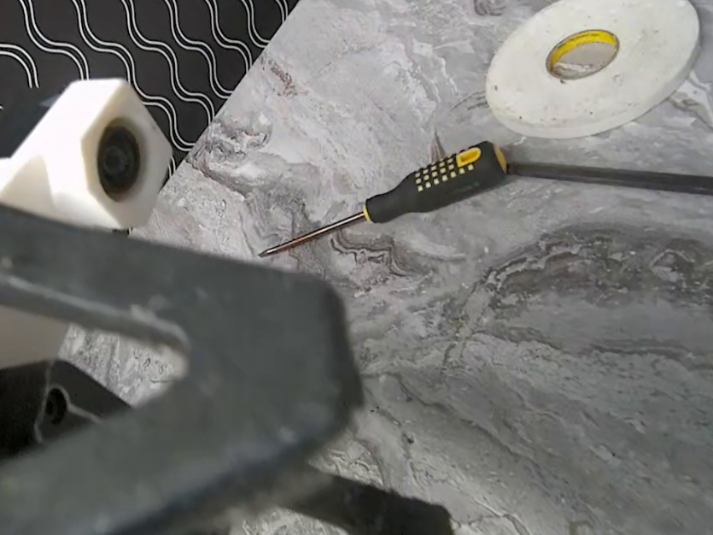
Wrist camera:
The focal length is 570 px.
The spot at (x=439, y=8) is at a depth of 0.541 m.
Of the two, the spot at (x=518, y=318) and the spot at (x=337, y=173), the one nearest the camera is the spot at (x=518, y=318).
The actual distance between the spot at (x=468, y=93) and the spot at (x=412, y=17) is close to 0.126 m.
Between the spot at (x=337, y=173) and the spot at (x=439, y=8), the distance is 0.175 m.
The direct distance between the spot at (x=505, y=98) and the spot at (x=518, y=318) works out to 0.158 m.
